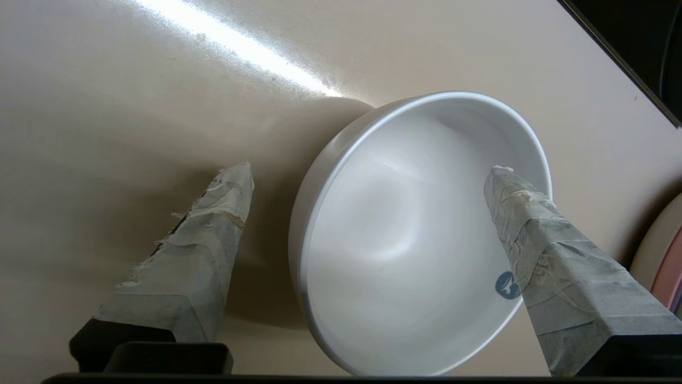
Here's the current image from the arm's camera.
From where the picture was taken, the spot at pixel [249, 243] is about 0.169 m away.
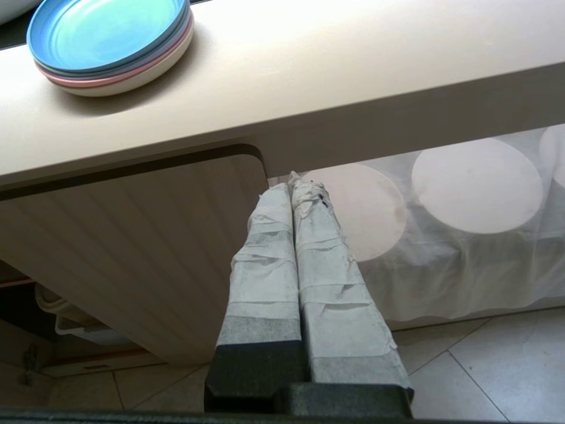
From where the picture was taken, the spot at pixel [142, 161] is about 0.406 m away.
